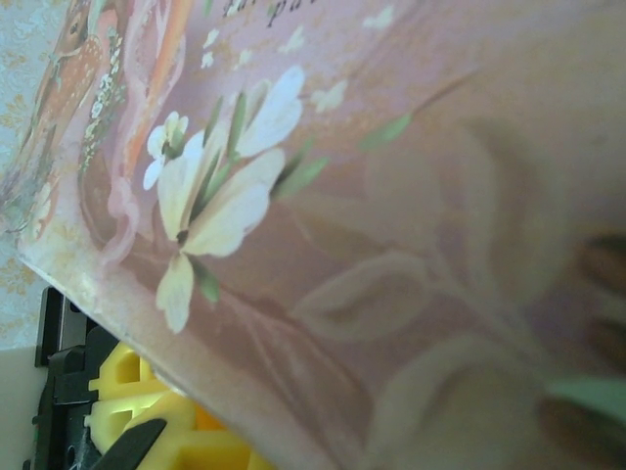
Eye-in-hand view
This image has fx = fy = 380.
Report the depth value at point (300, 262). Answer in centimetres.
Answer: 6.3 cm
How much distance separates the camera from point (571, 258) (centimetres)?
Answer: 4.7 cm
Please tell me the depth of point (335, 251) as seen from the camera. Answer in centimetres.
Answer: 6.0 cm
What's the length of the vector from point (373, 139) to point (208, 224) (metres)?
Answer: 0.037 m
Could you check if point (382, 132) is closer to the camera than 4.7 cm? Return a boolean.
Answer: false
